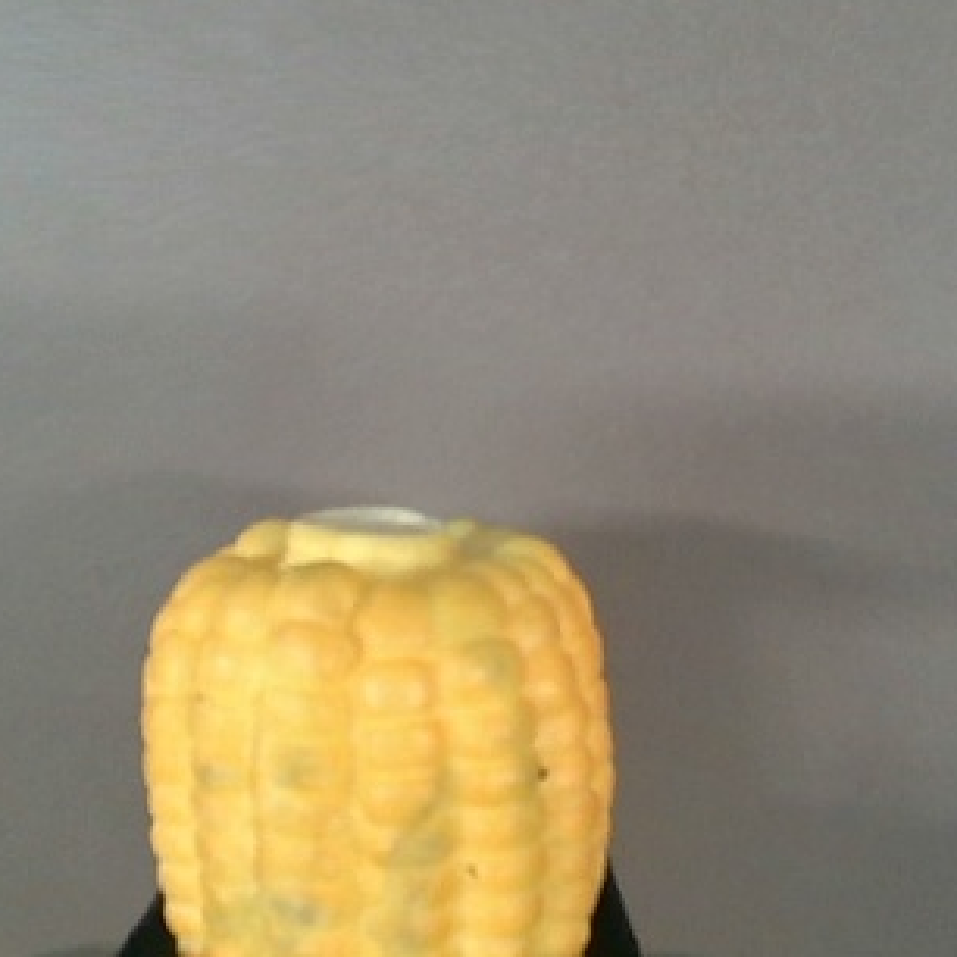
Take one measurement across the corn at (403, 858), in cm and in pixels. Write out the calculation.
Real span ≈ 4.8 cm
Opposite edges: (157, 858), (605, 858)
Apparent span = 605 − 157 = 448 px
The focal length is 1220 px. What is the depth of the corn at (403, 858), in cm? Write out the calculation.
Distance from the camera = focal length × real span / apparent span = 1220 × 4.8 / 448 = 13.1 cm
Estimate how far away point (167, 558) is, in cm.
19.0
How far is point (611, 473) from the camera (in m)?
0.18
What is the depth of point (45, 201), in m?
0.18
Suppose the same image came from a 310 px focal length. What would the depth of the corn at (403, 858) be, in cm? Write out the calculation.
Distance from the camera = focal length × real span / apparent span = 310 × 4.8 / 448 = 3.3 cm
